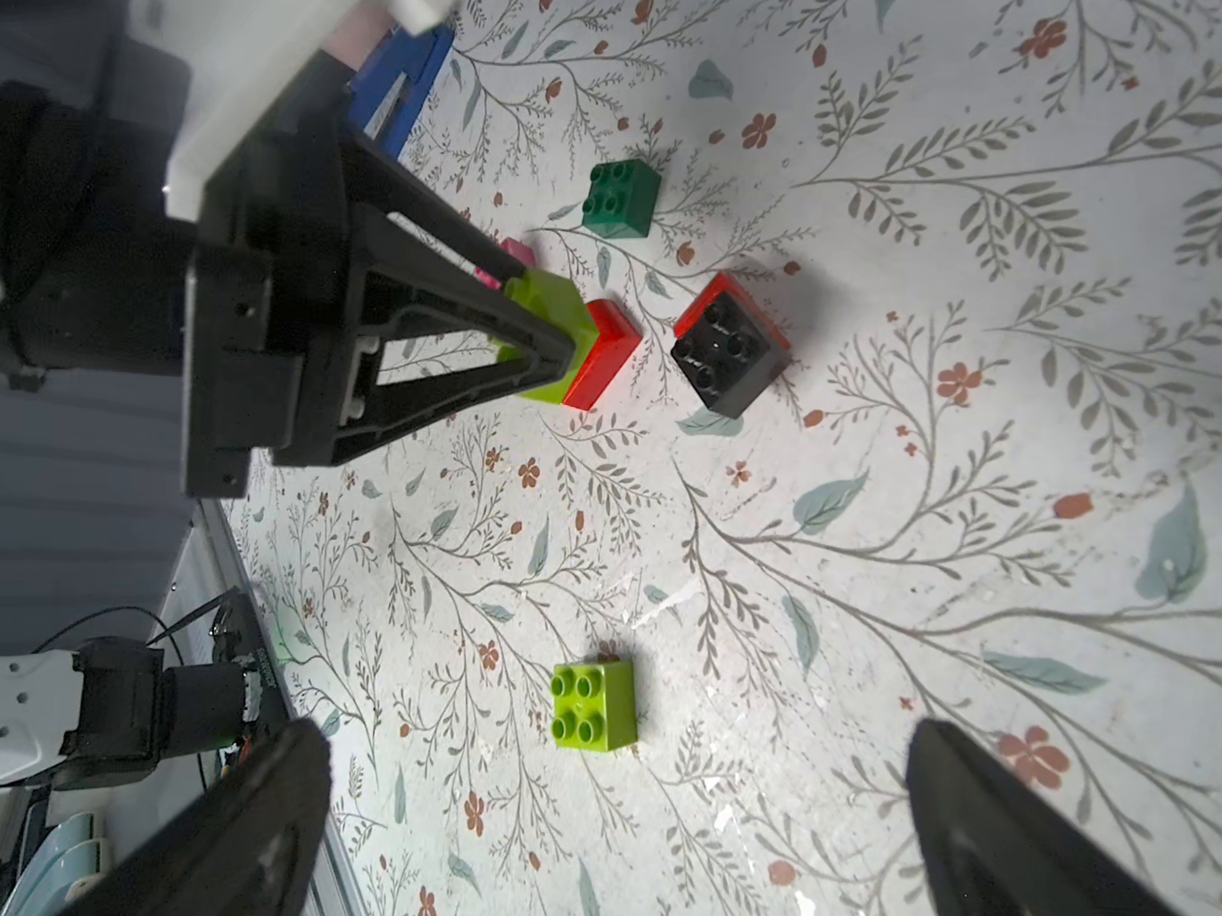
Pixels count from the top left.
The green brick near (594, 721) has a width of 0.036 m.
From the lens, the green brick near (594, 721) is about 0.252 m away.
